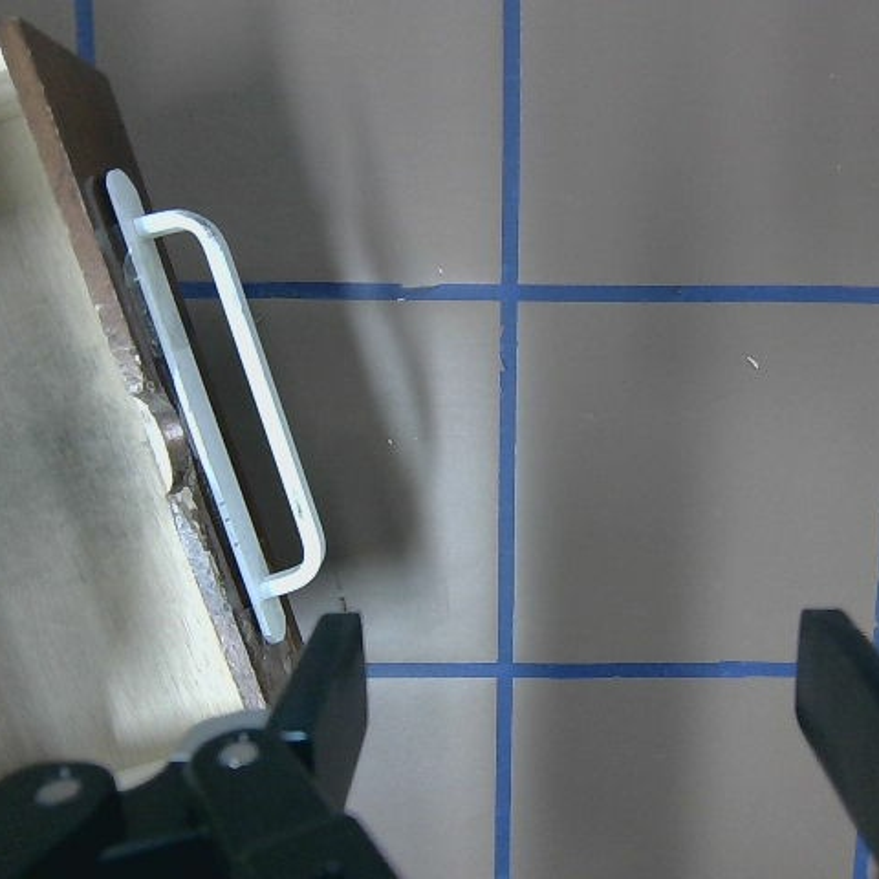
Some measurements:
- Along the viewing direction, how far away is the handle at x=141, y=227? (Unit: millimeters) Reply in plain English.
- The handle at x=141, y=227 is at a depth of 348 mm.
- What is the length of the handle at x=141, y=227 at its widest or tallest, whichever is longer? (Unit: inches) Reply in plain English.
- Judging from the image, the handle at x=141, y=227 is about 6.7 in long.
